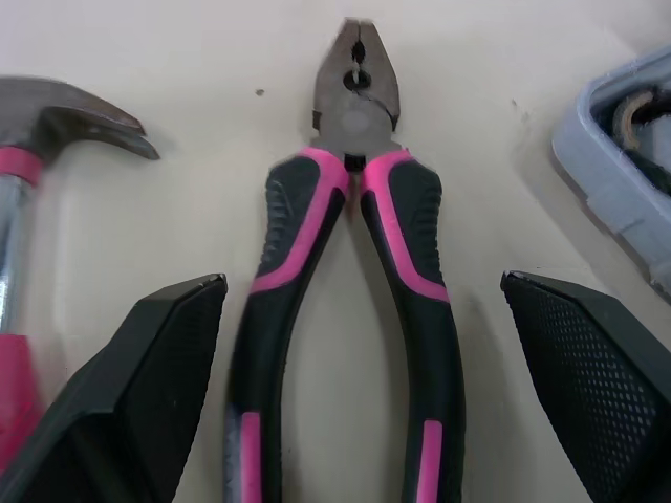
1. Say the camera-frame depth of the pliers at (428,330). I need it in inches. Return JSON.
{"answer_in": 3.6}
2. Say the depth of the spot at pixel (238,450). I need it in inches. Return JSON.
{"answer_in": 3.2}
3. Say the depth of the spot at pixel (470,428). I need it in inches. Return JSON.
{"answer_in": 3.9}
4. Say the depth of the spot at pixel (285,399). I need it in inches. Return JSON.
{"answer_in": 4.0}
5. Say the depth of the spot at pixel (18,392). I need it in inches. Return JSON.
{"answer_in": 3.5}
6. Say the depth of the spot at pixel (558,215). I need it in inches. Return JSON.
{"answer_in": 5.1}
